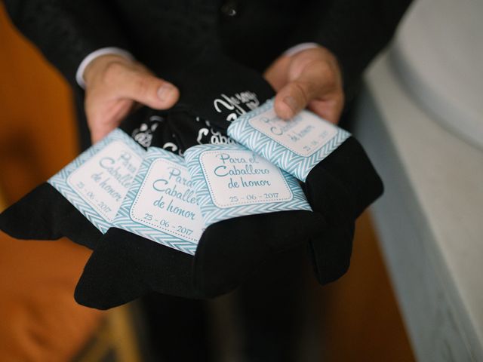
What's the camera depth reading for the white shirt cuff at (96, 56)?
The camera sees the white shirt cuff at (96, 56) at a depth of 23.9 inches.
